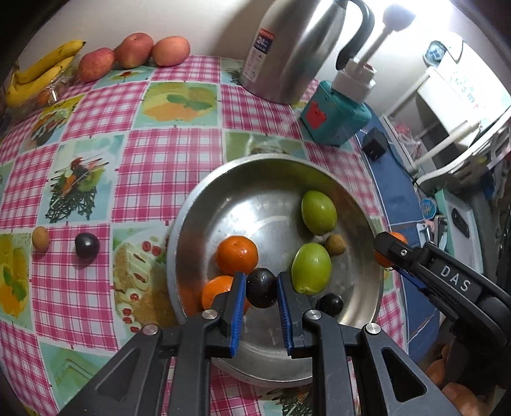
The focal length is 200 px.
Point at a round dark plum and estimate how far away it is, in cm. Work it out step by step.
Location: (261, 287)
Edge pixels: (261, 267), (261, 308)
Size in pixels = 308 - 267 = 41 px
Physical size ~ 2.6 cm
Depth = focal length * physical size / size in pixels = 200 * 2.6 / 41 = 12.7 cm
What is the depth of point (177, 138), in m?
0.21
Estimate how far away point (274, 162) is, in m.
0.20
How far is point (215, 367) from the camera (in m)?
0.14
